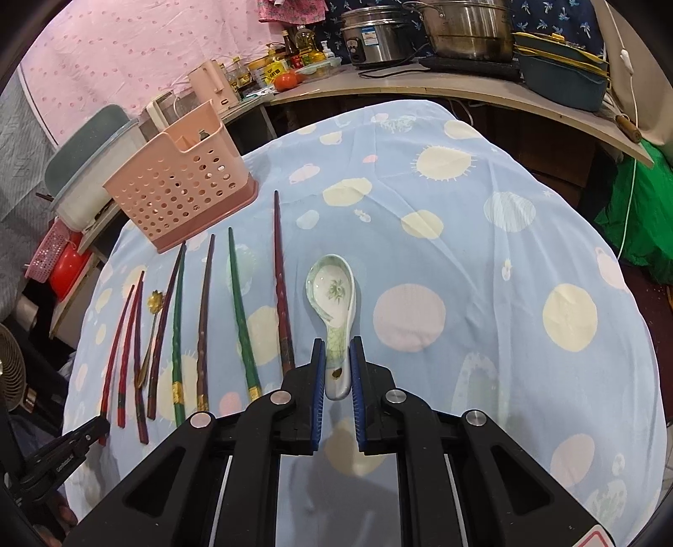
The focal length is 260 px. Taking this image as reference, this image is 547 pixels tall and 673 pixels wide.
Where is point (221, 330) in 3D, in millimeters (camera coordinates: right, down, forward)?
(-99, 40, 204)

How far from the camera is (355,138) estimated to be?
1.068 feet

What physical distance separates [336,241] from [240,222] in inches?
5.61

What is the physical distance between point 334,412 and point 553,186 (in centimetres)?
70.7

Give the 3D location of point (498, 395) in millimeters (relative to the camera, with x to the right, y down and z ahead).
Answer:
(86, 61, 112)

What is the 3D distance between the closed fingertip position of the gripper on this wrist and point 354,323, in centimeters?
4.3

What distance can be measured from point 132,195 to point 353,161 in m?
0.298

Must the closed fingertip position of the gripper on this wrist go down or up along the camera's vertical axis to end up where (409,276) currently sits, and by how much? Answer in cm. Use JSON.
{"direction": "up", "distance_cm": 4.1}

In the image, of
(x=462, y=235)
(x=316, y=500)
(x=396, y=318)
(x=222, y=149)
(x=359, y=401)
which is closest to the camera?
(x=359, y=401)

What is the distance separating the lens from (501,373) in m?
0.118

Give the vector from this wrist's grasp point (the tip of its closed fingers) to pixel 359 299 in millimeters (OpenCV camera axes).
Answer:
(13, -25, 51)

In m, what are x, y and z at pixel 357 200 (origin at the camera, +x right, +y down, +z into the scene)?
(0.018, -0.080, 0.243)

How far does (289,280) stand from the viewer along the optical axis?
0.212 meters

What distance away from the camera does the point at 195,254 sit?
0.941ft

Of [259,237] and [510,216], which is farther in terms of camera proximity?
[259,237]

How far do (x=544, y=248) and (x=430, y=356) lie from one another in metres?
0.123

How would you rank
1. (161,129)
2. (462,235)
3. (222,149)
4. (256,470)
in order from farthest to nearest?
(161,129) → (222,149) → (462,235) → (256,470)

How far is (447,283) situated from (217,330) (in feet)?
0.608

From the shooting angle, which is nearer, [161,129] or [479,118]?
[479,118]

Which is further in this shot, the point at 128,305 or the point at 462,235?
the point at 128,305

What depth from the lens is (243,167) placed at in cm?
31.1

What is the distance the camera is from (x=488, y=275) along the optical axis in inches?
6.19

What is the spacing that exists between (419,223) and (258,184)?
243 mm

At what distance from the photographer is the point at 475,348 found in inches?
5.24

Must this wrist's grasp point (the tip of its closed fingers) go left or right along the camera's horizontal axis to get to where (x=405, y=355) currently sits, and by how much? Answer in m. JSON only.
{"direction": "right", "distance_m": 0.038}

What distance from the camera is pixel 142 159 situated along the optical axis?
22.1 cm

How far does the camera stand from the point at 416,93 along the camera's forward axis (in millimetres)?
436
